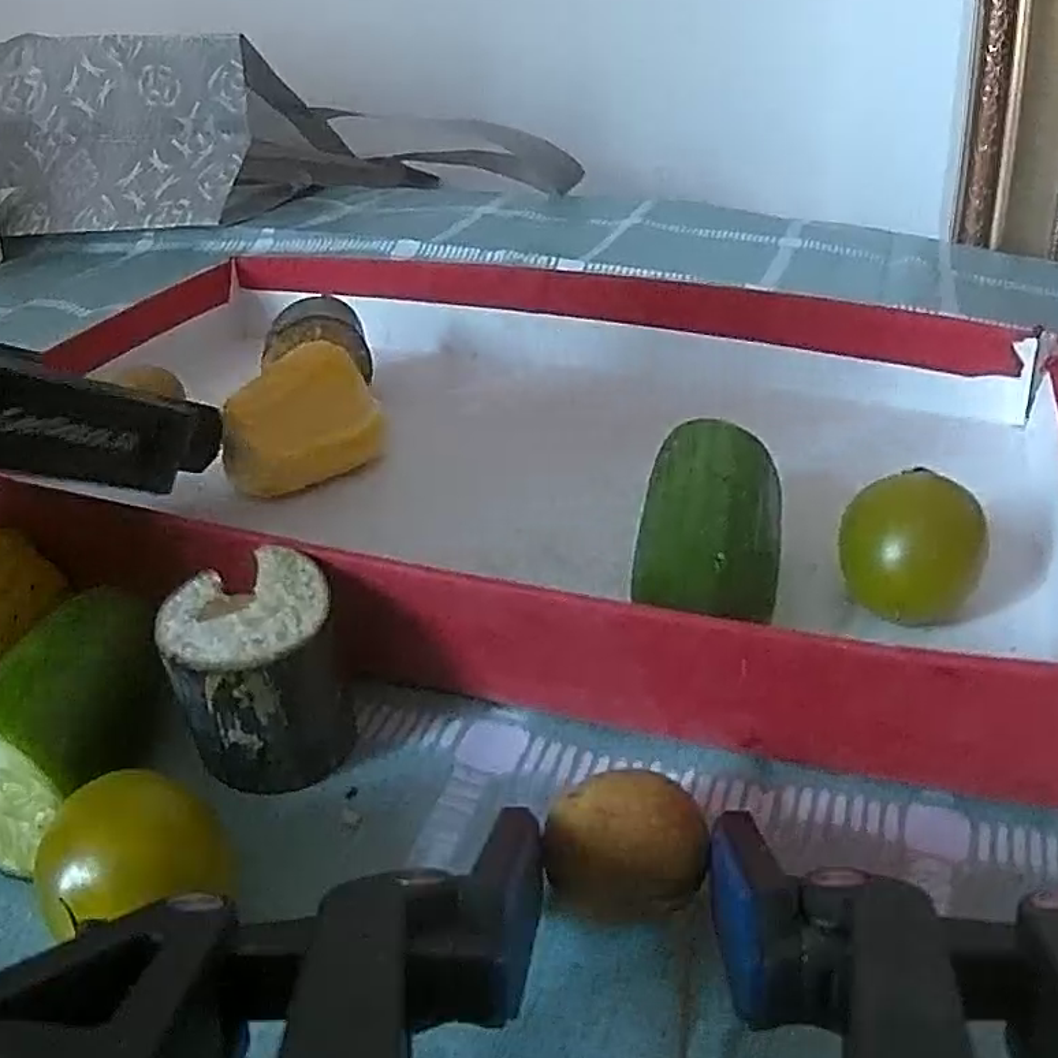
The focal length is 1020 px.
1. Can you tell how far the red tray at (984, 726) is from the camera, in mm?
Approximately 176 millimetres
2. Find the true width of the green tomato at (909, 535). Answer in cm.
Approximately 3.4 centimetres
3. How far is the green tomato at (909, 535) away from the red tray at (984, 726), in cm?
Approximately 5.4 centimetres
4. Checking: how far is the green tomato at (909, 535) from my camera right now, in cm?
Approximately 21.6 centimetres
